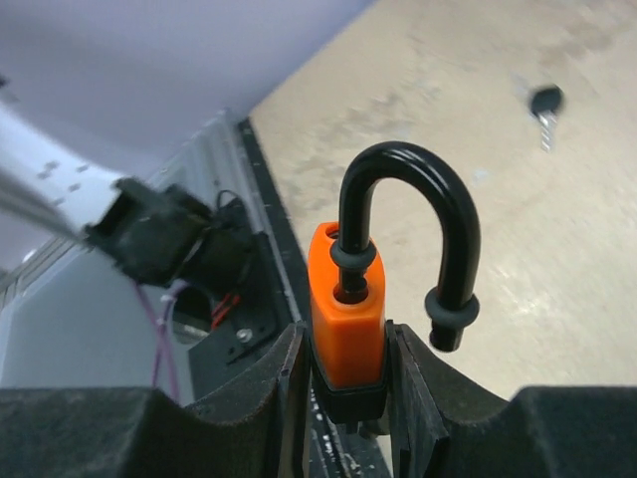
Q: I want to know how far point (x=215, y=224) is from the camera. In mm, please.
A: ~429 millimetres
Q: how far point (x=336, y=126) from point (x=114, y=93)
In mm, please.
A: ~310 millimetres
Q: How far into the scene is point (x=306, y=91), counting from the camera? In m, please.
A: ~0.576 metres
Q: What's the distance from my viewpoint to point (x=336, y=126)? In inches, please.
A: ~19.8 inches
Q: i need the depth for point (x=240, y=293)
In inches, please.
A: ~17.9 inches
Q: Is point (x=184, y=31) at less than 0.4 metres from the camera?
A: No
